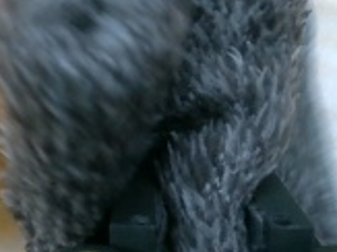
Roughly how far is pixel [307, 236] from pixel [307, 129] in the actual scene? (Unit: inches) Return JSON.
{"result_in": 1.9}
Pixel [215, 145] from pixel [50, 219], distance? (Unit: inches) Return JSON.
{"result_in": 1.3}
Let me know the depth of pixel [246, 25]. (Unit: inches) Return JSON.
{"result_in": 3.2}
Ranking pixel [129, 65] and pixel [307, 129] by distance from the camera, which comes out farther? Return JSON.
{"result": "pixel [307, 129]"}
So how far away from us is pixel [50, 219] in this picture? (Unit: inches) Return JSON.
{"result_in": 3.2}
